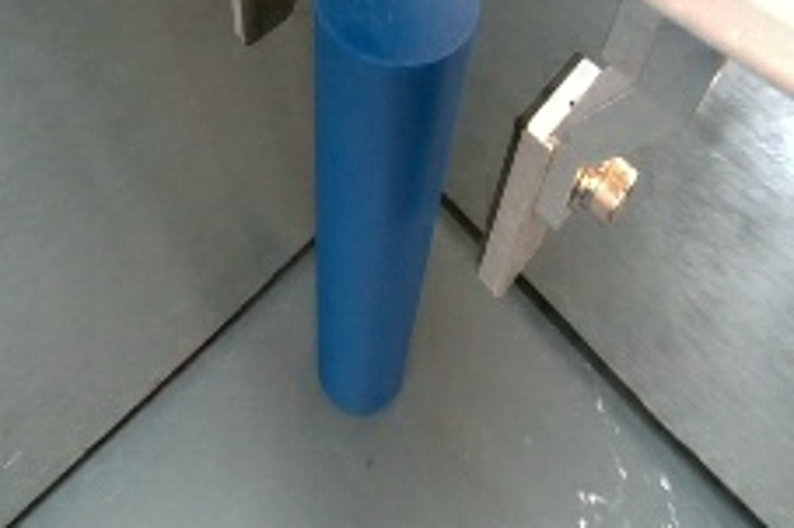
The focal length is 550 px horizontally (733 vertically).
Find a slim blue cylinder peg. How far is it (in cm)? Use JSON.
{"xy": [397, 15], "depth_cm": 12.9}
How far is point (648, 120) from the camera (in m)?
0.09
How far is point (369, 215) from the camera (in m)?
0.15
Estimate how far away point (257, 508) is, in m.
0.22
